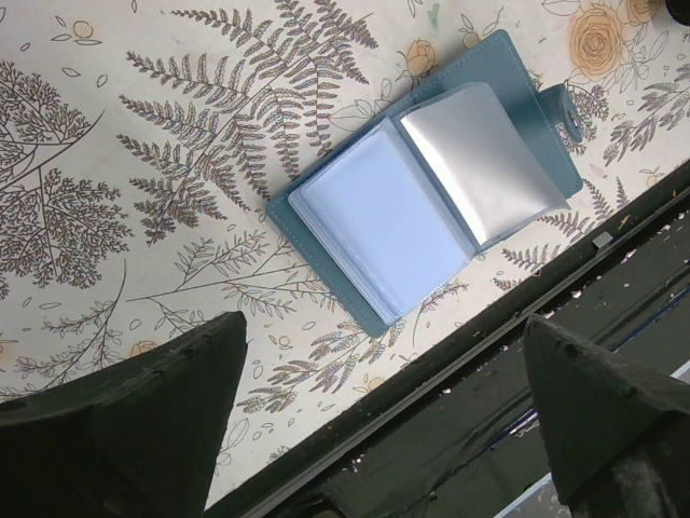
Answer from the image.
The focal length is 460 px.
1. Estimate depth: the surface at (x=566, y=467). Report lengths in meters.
0.107
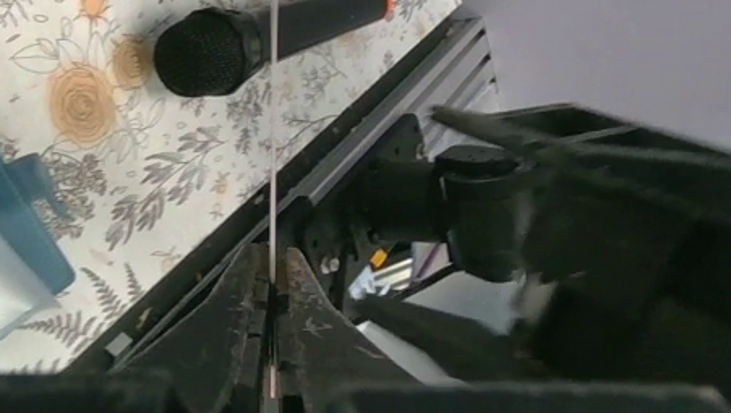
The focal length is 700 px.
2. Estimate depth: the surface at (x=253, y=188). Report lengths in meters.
0.455
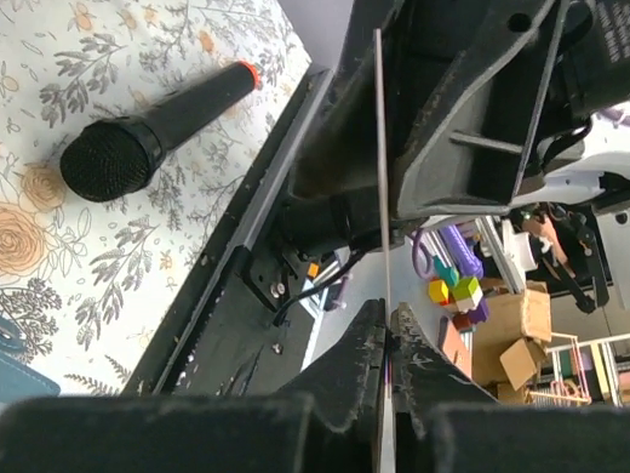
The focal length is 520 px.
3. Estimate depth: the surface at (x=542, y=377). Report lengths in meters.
4.086
